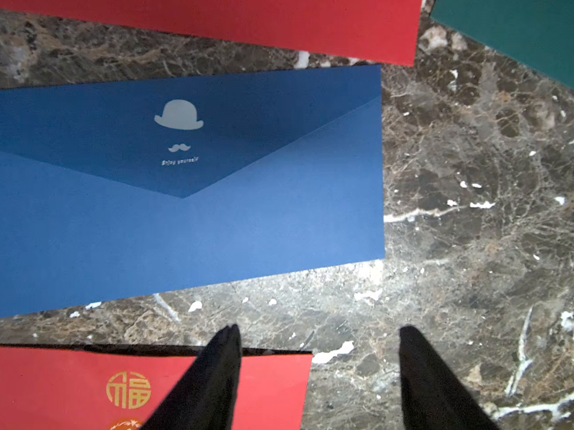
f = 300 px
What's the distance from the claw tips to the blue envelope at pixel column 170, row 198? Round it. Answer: I estimate 11 centimeters.
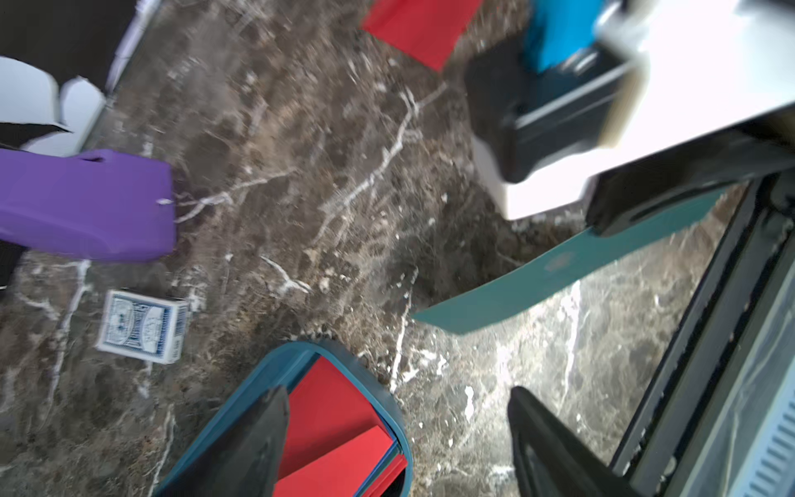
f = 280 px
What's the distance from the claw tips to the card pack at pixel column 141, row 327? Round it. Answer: I estimate 36 centimeters.
